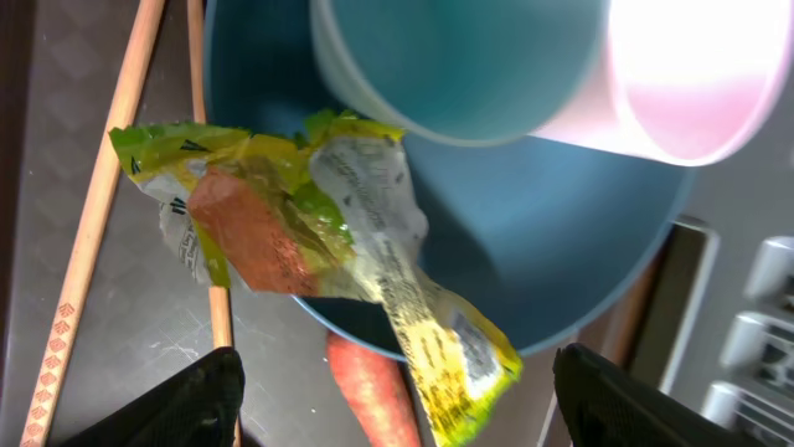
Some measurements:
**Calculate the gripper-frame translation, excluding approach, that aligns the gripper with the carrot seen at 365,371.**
Move the gripper 14 mm to the left and 62 mm down.

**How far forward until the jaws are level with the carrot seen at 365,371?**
About 58 mm, forward only.

